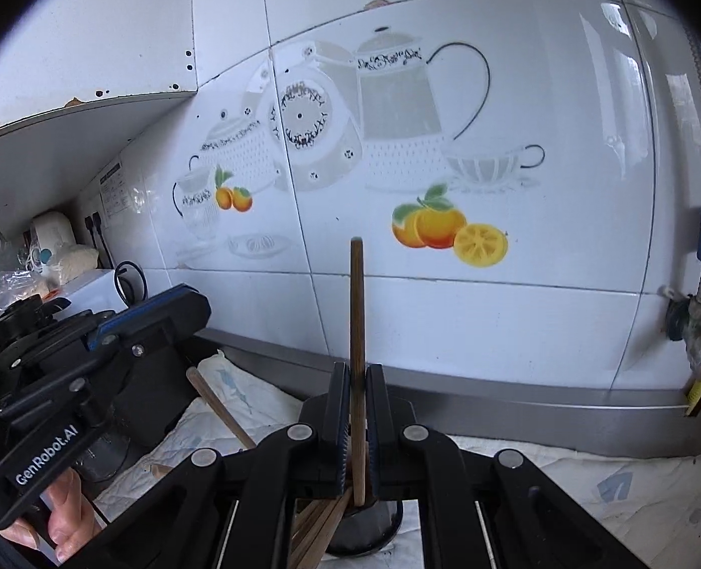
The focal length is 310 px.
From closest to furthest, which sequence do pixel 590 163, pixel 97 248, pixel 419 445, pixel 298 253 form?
pixel 419 445
pixel 590 163
pixel 298 253
pixel 97 248

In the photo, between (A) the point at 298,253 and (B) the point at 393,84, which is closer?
(B) the point at 393,84

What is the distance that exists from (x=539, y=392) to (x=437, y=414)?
0.110 metres

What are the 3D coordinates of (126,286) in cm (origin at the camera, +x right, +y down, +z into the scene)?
(-44.9, 0.1, 50.0)

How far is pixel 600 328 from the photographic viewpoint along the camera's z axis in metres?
0.207

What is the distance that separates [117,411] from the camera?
344 millimetres

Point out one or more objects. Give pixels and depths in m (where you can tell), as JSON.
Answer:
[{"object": "dark utensil cup", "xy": [368, 526], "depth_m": 0.201}, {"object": "upright wooden chopstick", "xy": [357, 325]}]

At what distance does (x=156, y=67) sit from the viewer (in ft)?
0.771

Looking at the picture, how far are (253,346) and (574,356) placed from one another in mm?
397

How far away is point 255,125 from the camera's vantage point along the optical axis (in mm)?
283

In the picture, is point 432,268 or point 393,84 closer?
point 393,84

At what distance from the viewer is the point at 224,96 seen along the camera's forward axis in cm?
28.3

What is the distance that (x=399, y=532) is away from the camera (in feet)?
0.787

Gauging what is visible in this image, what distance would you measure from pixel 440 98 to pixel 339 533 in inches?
14.23

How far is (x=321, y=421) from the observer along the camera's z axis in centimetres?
8.5

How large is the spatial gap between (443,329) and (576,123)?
221mm

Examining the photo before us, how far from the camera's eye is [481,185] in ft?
0.709

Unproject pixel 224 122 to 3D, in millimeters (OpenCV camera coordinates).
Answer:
(-145, -187, 297)
